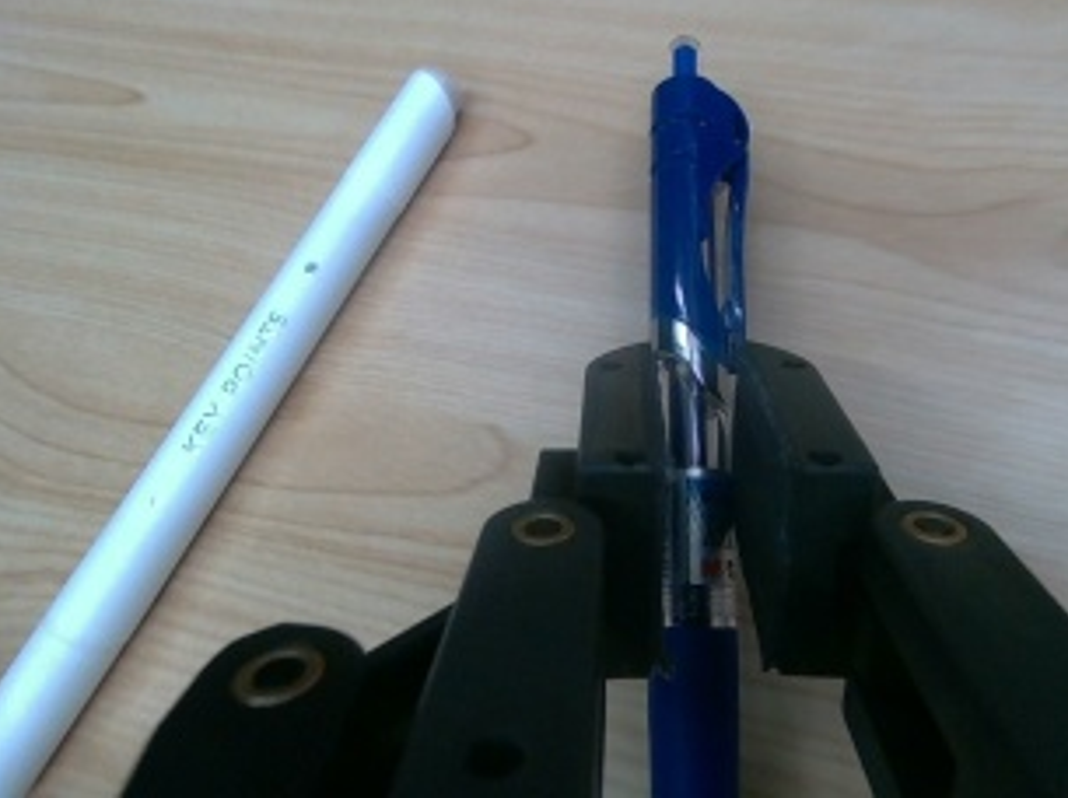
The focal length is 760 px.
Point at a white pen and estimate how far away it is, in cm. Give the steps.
Location: (218, 421)
Endpoints: (177, 425), (235, 464)
Apparent span = √((235 - 177)² + (464 - 425)²) = 70 px
Actual span ≈ 1.1 cm
Depth = focal length · actual span / apparent span = 760 · 1.1 / 70 = 11.9 cm
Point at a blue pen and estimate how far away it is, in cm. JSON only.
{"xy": [695, 236], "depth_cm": 10.5}
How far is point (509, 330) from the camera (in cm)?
14.0
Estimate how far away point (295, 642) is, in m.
0.062
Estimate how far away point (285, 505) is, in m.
0.135
